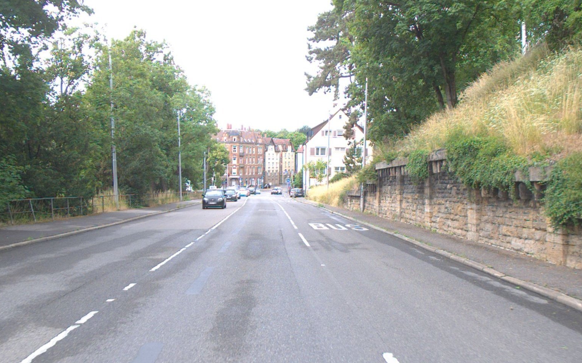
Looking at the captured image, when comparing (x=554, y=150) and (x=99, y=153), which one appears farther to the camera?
(x=99, y=153)

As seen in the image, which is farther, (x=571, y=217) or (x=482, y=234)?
(x=482, y=234)

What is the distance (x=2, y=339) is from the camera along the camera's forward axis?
6217 mm

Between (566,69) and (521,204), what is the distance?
616 cm

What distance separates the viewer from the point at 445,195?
20968mm

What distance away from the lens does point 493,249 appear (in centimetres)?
1480

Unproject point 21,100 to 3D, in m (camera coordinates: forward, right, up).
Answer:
(20.71, -9.12, 2.62)

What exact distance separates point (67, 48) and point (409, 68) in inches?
754

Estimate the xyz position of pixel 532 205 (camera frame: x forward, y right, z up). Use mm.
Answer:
(13851, 5418, -521)

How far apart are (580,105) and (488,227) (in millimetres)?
3777

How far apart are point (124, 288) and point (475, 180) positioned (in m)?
10.7

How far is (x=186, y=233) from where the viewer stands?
67.3 ft

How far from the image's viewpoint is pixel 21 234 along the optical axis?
18.5 m

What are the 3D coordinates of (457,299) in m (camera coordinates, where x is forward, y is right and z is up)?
(8.85, 2.40, -1.63)

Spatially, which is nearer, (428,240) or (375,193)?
(428,240)

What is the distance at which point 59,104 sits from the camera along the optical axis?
88.9 ft

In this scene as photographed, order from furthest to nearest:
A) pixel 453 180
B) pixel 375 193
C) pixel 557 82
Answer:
pixel 375 193 → pixel 453 180 → pixel 557 82

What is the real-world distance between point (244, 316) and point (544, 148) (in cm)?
884

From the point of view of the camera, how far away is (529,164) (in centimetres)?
1342

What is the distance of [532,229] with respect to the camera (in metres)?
13.9

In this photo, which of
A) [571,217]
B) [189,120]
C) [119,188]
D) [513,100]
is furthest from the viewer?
[189,120]

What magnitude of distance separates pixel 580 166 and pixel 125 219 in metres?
21.5

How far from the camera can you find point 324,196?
200 feet
